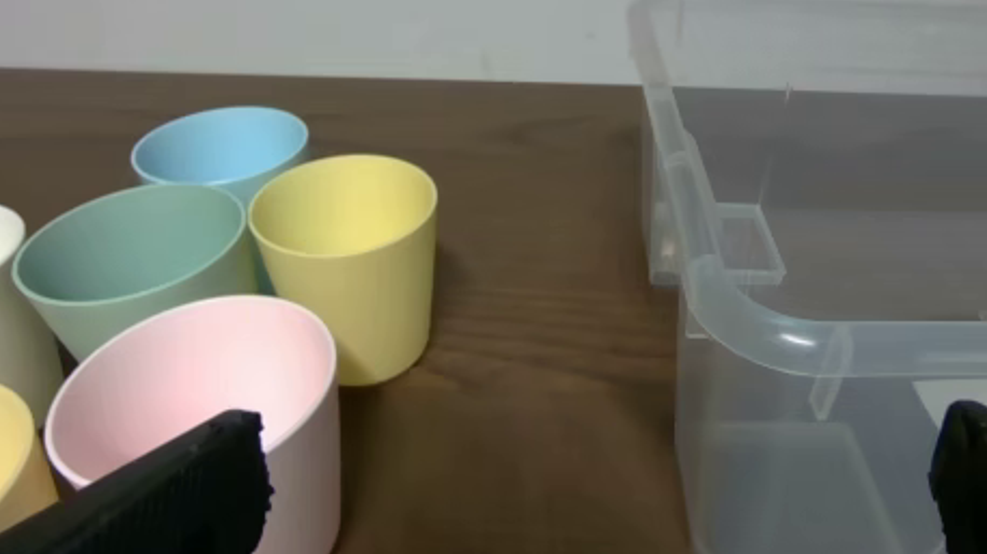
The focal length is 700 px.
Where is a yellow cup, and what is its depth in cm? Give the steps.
Position in the image: (345, 214)
Edges: (342, 156), (342, 382)
Apparent span = 382 - 156 = 226 px
Actual span ≈ 10.2 cm
Depth = focal length * actual span / apparent span = 700 * 10.2 / 226 = 31.6 cm
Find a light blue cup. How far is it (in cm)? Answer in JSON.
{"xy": [229, 147], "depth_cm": 35.9}
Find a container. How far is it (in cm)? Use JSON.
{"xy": [957, 195], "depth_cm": 45.0}
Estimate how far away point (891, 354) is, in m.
0.15
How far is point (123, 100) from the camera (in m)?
0.55
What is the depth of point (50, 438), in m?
0.19
